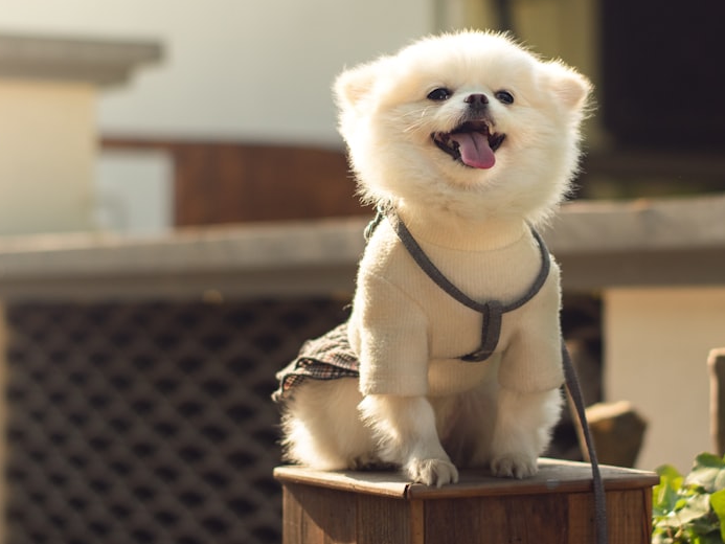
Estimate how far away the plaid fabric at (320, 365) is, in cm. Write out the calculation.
Edge pixels: (271, 395), (359, 365)
Actual span: about 15.6 cm
Span in pixels = sqrt((359 - 271)^2 + (395 - 365)^2) = 93 px
Focal length: about 1340 px
Distance from the camera = focal length * actual span / span in pixels = 1340 * 15.6 / 93 = 224.8 cm
